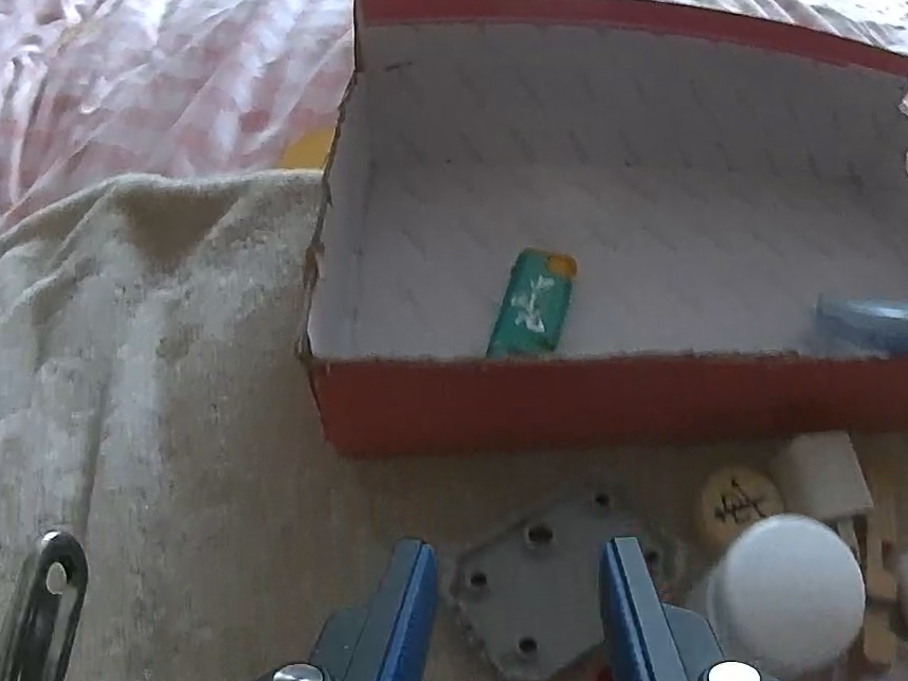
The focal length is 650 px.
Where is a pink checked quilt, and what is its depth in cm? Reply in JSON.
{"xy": [122, 37], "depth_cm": 44.0}
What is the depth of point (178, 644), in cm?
16.2
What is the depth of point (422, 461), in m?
0.207
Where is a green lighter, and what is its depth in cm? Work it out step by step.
Position in the image: (534, 304)
Edges: (502, 299), (566, 319)
Size in the image = sqrt((566 - 502)^2 + (319 - 299)^2) = 67 px
Actual size: about 2.4 cm
Depth = focal length * actual size / size in the image = 650 * 2.4 / 67 = 23.3 cm
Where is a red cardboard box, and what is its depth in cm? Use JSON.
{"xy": [660, 408], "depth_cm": 19.3}
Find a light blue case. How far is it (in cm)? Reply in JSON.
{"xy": [885, 324], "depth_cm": 18.4}
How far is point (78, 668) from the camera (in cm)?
14.7
